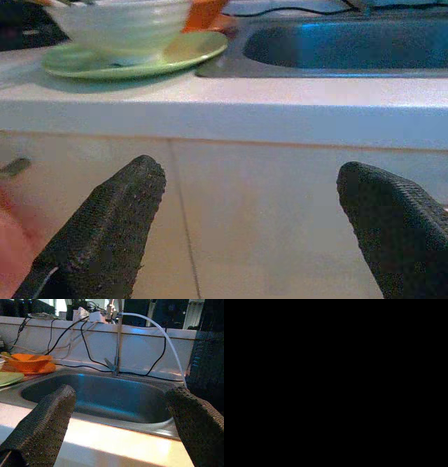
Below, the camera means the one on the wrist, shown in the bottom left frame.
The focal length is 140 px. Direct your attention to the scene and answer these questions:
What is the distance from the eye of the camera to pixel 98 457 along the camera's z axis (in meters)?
0.215

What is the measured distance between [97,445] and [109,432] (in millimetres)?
40

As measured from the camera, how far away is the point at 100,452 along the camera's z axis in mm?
212

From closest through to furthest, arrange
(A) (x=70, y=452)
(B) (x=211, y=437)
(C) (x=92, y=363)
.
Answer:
(B) (x=211, y=437), (A) (x=70, y=452), (C) (x=92, y=363)

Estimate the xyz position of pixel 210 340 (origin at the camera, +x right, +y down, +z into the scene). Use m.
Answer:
(0.277, -0.113, 0.395)

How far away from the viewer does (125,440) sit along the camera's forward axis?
236mm

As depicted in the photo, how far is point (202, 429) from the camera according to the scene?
0.068 m

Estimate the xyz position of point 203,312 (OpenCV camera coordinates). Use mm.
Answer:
(301, -223, 460)

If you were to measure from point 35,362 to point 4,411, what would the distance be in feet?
0.995

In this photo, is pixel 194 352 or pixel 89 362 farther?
pixel 89 362

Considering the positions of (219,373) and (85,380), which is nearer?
(219,373)

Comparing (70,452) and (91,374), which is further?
(91,374)

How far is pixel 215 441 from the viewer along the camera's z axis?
0.061 metres

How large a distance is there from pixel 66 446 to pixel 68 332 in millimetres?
615

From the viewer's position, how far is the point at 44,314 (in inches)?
26.77

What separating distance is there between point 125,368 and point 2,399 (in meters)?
0.513

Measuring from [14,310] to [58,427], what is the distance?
102.7 centimetres

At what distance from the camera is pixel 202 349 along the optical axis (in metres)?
0.430

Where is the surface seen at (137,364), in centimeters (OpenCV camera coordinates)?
(12.5, -7.9, 69.9)

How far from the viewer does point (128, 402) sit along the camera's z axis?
637 mm

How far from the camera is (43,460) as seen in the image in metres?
0.060

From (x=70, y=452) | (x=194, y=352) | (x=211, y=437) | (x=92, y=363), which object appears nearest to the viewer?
(x=211, y=437)

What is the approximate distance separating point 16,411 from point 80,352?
0.495 metres
